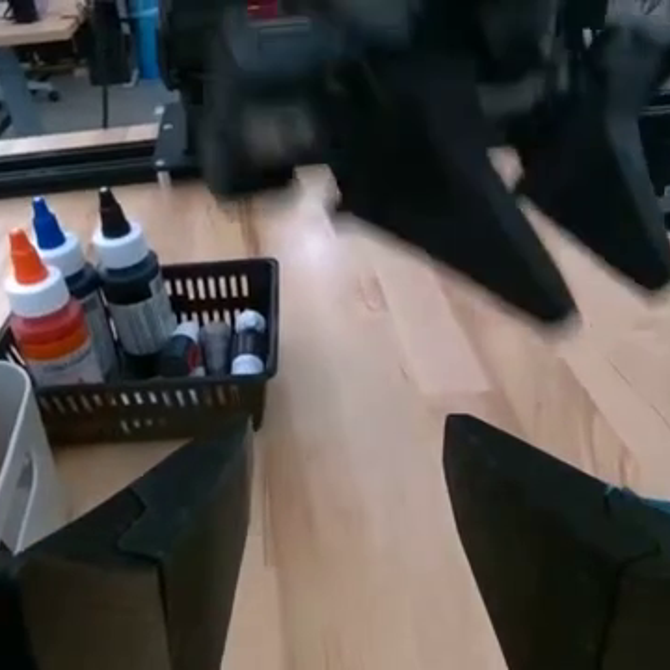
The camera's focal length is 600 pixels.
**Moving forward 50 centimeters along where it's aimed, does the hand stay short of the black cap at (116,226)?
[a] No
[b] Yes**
a

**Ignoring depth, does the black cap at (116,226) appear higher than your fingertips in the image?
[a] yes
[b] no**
a

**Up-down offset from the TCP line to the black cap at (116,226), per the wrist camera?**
0.4 centimeters up

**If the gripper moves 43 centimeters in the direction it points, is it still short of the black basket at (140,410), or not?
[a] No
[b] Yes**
a

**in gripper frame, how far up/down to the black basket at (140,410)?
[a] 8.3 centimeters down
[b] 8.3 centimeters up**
a

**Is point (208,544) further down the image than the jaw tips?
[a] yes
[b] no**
a

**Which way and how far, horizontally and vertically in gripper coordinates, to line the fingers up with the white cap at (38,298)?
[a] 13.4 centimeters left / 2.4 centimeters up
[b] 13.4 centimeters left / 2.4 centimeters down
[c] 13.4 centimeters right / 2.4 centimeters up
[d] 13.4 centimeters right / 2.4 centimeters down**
b

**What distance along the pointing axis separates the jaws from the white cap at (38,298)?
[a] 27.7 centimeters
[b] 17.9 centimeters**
b

